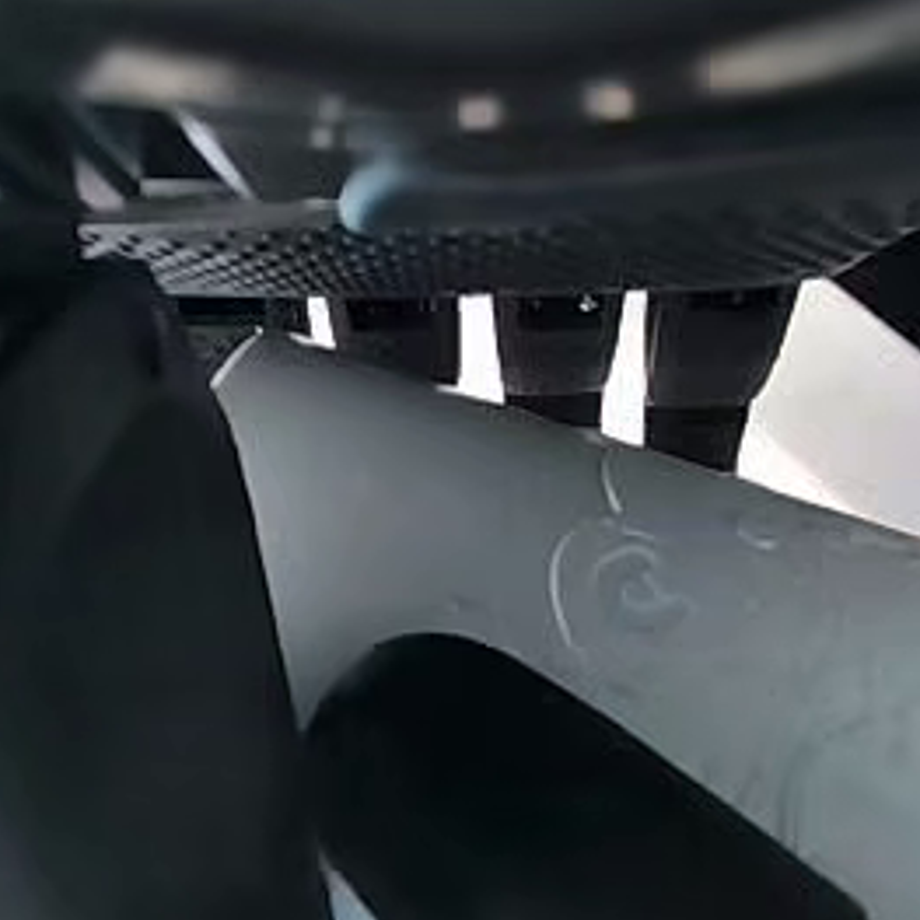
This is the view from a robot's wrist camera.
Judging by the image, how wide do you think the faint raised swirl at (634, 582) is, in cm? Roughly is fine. 1 centimetre.
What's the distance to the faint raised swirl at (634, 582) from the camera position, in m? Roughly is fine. 0.09 metres.
